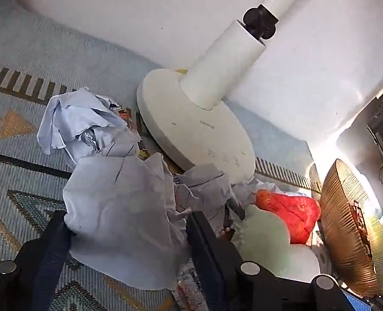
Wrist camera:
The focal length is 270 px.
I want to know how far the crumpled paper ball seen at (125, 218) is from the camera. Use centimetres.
Approximately 9.2 centimetres.
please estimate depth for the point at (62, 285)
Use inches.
Its depth is about 4.4 inches.
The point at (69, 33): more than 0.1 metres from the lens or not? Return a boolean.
True
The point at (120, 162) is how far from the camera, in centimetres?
Around 9.9 centimetres.
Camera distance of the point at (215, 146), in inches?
Roughly 10.3 inches from the viewpoint.
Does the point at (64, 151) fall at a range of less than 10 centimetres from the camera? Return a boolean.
False
